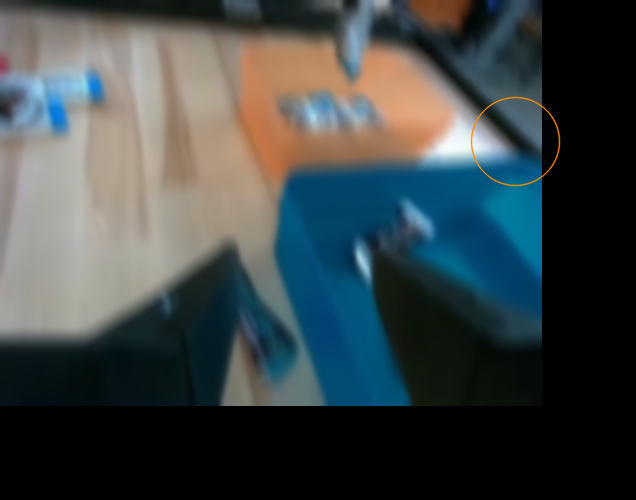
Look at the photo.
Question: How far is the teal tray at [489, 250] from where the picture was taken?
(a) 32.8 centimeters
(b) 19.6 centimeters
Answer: a

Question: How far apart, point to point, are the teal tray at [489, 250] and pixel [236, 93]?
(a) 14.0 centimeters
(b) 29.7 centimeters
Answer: b

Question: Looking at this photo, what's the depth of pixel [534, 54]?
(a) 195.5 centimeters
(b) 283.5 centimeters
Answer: b

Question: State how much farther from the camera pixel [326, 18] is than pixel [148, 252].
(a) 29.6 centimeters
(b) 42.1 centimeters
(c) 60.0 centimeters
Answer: a

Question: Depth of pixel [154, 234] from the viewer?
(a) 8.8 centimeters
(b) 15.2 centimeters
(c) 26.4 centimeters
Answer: c

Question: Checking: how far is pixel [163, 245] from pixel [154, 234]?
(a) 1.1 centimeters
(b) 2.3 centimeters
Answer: a

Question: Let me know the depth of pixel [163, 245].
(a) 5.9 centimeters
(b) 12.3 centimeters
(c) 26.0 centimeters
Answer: c

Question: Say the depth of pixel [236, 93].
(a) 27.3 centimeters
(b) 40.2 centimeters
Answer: b

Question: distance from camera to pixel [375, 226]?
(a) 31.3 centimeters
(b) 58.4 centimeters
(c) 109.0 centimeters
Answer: a

